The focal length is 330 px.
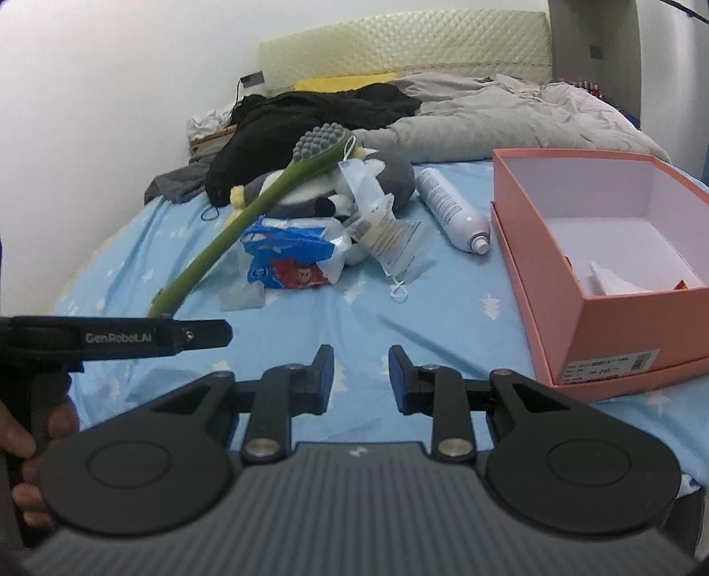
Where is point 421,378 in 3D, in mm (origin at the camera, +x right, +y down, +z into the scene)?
(19, 33, 98)

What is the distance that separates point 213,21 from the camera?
1.634m

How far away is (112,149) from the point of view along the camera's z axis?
1.237 m

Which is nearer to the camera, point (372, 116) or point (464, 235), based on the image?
point (464, 235)

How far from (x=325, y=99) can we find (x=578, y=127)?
0.697 m

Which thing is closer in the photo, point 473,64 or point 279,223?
point 279,223

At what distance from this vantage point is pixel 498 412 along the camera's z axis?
74mm

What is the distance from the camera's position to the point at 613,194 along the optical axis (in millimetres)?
420

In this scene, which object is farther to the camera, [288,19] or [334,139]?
[288,19]

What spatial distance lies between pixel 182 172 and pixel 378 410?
3.730 ft

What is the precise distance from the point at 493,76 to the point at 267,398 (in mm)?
1643

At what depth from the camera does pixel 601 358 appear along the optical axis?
190 millimetres

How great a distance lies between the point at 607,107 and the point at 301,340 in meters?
1.303

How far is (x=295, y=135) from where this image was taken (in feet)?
2.307

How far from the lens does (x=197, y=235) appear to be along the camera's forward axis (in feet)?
2.114

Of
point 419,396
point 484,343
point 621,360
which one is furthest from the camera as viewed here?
point 484,343

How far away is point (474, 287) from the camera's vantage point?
38.2 centimetres

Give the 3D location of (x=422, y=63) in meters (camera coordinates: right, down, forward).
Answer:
(0.373, -1.274, 1.662)

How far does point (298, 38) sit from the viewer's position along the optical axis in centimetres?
167.6

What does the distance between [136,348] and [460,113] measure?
31.92 inches

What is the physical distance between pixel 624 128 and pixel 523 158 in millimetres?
752

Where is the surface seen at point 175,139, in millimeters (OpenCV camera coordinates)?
(-1138, -834, 1672)

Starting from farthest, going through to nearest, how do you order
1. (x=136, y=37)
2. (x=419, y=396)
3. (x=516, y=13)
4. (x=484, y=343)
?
(x=516, y=13) → (x=136, y=37) → (x=484, y=343) → (x=419, y=396)
